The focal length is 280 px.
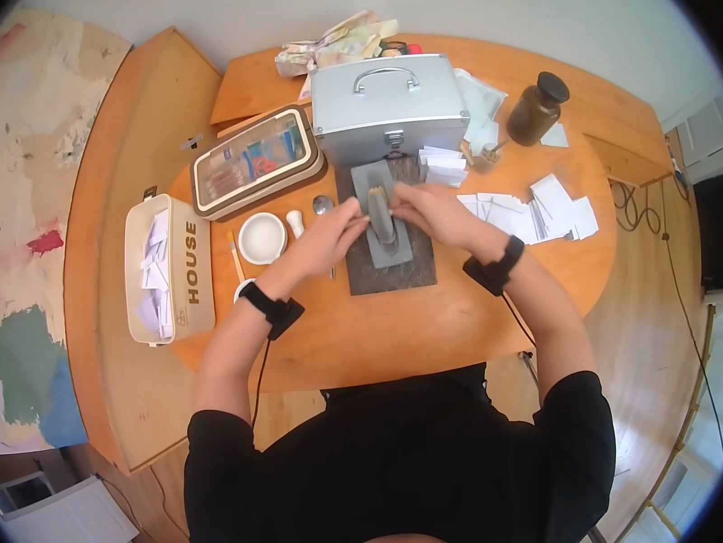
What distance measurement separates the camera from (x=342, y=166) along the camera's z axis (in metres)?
0.50

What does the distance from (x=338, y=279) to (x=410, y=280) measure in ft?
0.44

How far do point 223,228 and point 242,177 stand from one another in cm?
12.9

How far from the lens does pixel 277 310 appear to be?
0.41m

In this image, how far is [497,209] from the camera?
449 millimetres

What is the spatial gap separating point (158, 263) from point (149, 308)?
0.10 metres

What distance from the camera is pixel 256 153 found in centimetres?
48.0

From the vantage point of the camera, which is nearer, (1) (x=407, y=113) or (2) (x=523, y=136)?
(1) (x=407, y=113)

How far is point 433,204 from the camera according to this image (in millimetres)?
330

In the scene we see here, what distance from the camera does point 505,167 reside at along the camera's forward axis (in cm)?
47.8

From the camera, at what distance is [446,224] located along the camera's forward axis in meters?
0.33

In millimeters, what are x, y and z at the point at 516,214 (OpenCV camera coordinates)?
(275, -100, 431)

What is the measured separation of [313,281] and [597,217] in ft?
2.13

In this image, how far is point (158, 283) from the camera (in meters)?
0.49

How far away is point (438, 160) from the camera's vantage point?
1.411 feet

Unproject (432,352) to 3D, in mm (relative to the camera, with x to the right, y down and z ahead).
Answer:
(133, 149, 493)

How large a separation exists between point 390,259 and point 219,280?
0.38 meters

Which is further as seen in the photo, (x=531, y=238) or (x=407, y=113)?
(x=531, y=238)

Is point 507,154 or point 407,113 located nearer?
point 407,113

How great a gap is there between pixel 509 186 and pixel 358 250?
33.1cm

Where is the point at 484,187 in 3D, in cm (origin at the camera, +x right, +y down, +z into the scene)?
(24.0, -16.3, 48.8)
